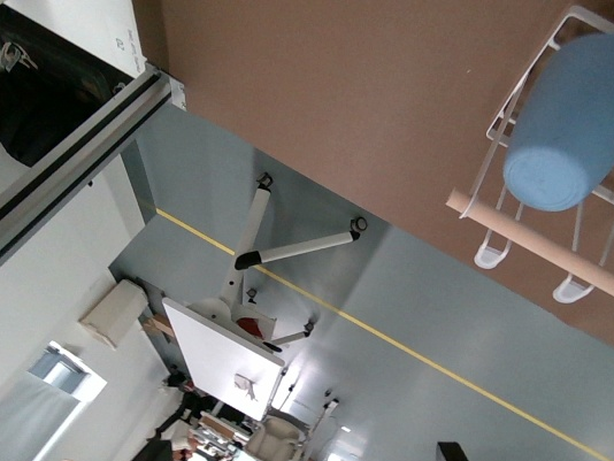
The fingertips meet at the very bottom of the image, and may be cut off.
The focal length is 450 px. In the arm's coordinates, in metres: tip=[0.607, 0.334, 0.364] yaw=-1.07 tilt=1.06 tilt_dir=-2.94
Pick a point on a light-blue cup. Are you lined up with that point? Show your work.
Light-blue cup: pixel (596, 91)
Spot straight below the gripper: above the picture
Error right in the picture ~ 0.062 m
Error up in the picture ~ -0.014 m
Picture right, in the arm's axes = (cos(yaw), sin(yaw)) = (cos(-1.07), sin(-1.07)) = (0.480, -0.877)
Picture up, in the arm's axes = (-sin(yaw), cos(yaw)) = (0.877, 0.480)
Move = error right * picture right + error up * picture up = 0.062 * (0.480, -0.877) + (-0.014) * (0.877, 0.480) = (0.017, -0.061) m
Goal = tip + move = (0.607, 0.334) + (0.017, -0.061) = (0.624, 0.273) m
Distance to move = sqrt(0.017**2 + (-0.061)**2) = 0.063 m
Lined up (within 0.02 m)? 0.063 >= 0.02, so no
